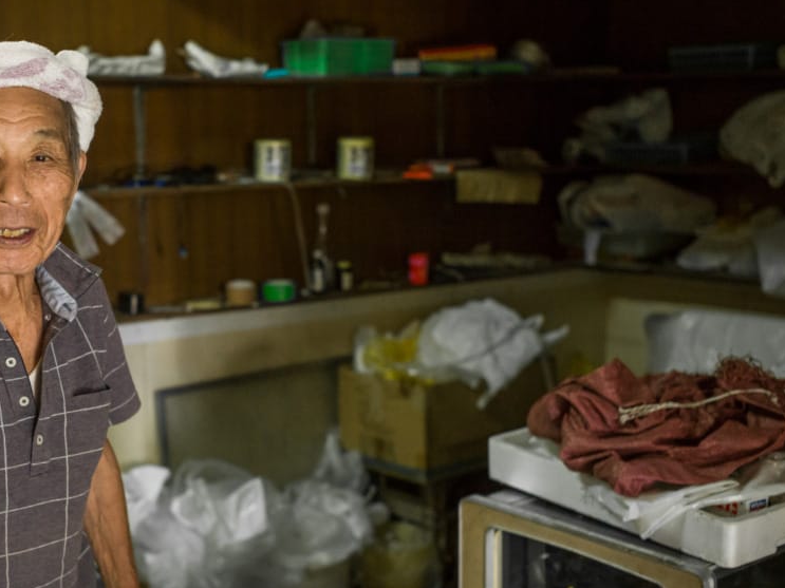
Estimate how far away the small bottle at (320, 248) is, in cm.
433.6
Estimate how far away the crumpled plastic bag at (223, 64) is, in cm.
382.8
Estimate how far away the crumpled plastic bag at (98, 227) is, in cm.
373.4
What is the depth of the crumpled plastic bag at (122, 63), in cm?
358.4
